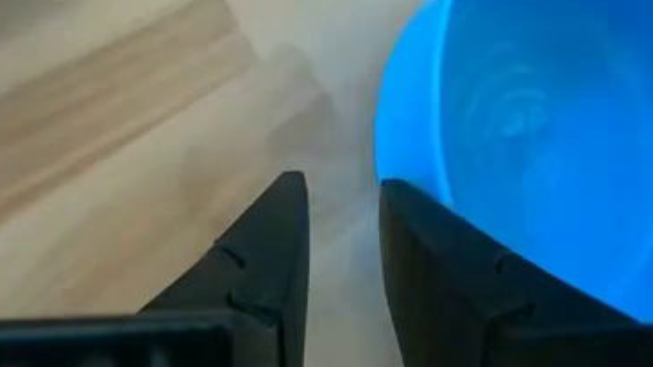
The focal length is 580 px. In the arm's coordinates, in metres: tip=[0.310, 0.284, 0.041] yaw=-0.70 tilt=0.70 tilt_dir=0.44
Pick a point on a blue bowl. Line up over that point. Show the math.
Blue bowl: at (621, 106)
Spot straight below the gripper: (303, 212)
Offset right in the image ≈ 0.091 m
Offset up in the image ≈ 0.031 m
Image right, in the arm's axes = (cos(yaw), sin(yaw)) = (cos(-0.70), sin(-0.70)) = (0.765, -0.644)
Image up, in the arm's axes = (-sin(yaw), cos(yaw)) = (0.644, 0.765)
Move = offset right × image right + offset up × image up = 0.091 × (0.765, -0.644) + 0.031 × (0.644, 0.765) = (0.090, -0.035) m
Goal = tip + move = (0.310, 0.284) + (0.090, -0.035) = (0.400, 0.249) m
Length of the move = √(0.090² + (-0.035)²) = 0.097 m
Already lined up (within 0.02 m)? 0.097 ≥ 0.02, so no
